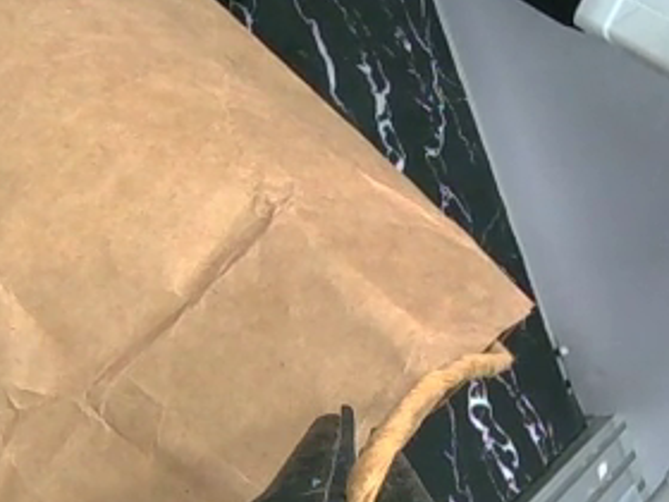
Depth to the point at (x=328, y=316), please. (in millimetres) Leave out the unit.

173

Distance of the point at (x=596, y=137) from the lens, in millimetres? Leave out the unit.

740

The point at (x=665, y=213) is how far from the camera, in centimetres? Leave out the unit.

72.2

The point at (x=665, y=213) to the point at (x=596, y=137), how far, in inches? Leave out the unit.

3.2

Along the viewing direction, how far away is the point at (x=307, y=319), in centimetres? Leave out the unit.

17.4

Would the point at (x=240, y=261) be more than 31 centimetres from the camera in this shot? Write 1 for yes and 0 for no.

0

